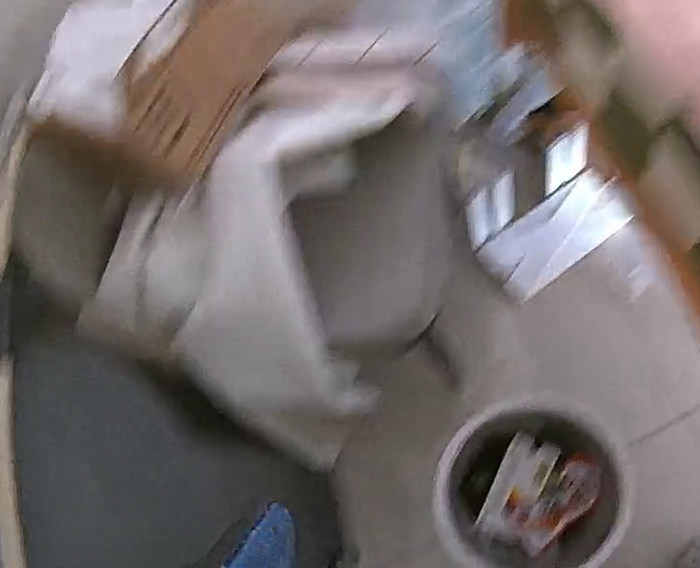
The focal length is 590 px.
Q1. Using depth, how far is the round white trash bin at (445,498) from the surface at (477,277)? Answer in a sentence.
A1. My estimate is 0.465 m.

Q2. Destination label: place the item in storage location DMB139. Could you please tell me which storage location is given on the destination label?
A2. The storage location given is DMB139.

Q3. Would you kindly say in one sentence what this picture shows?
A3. It shows a blurred view of a messy room with light-coloured cloth, a litter bin and assorted items around a tiled floor.

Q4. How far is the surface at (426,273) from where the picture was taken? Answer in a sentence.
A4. Its depth is about 0.614 m.

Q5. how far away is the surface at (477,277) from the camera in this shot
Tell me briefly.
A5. 1.043 m or so.

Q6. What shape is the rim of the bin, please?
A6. The rim of the bin is round.

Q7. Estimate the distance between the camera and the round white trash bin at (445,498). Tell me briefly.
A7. Depth: 0.694 m.

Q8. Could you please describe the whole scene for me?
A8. This is a blurry, tilted view of a cluttered indoor space, with pale fabric draped over something near the middle and a brown, box-like object at the upper left. A round bin with a pale rim and some litter inside stands on the tiled floor at the lower right. Bright white and bluish shapes appear at the upper right, and a dark grey area fills the lower left.

